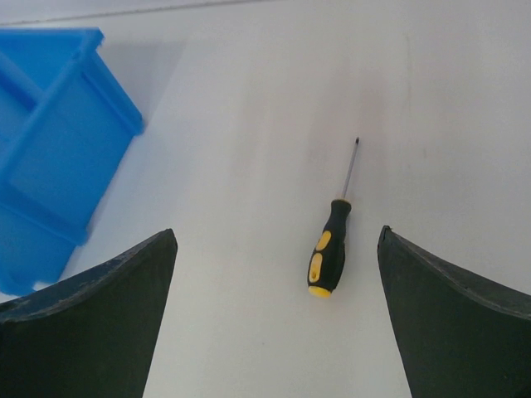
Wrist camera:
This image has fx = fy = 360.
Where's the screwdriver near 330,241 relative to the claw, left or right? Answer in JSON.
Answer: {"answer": "right"}
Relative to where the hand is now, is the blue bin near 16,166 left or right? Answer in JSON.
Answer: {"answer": "left"}
